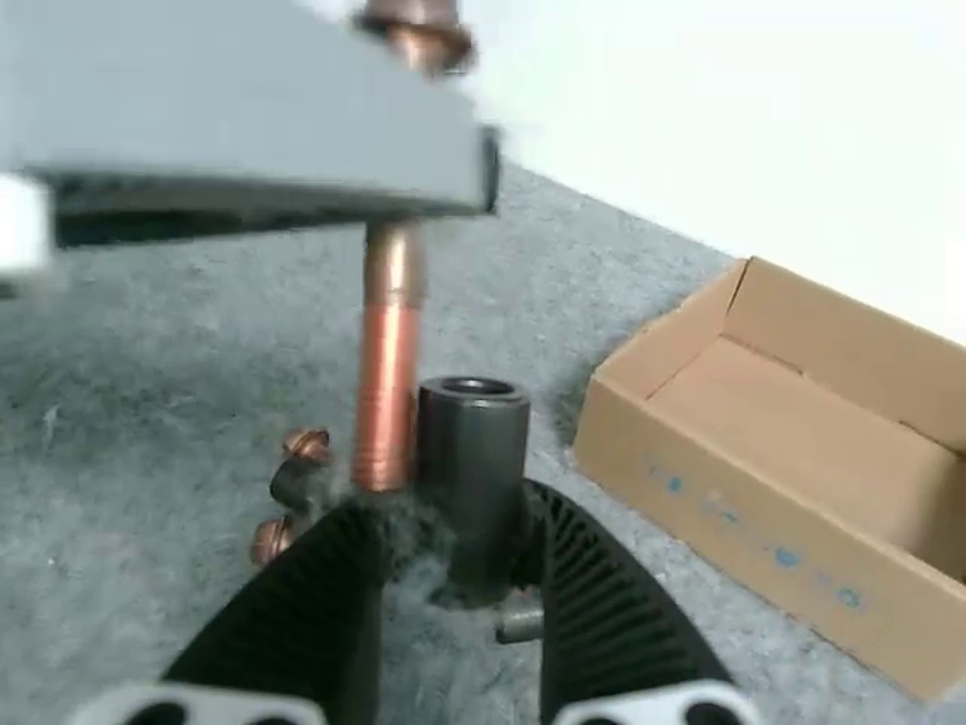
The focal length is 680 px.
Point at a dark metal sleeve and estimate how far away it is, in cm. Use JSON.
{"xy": [474, 419], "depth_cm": 10.9}
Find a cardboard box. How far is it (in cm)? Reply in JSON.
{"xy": [776, 422], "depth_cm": 35.1}
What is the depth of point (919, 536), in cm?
30.8
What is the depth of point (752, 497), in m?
0.24
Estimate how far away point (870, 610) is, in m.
0.22
